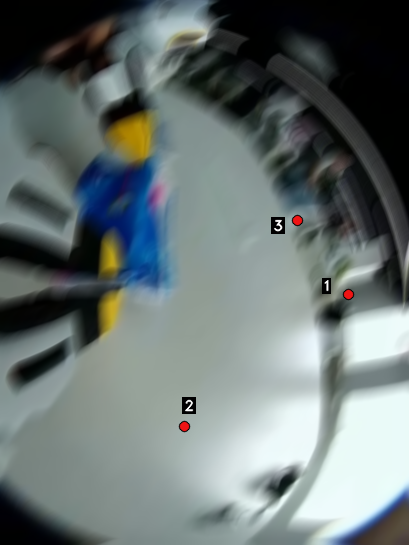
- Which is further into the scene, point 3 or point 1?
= point 1
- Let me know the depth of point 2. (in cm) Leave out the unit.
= 17.7
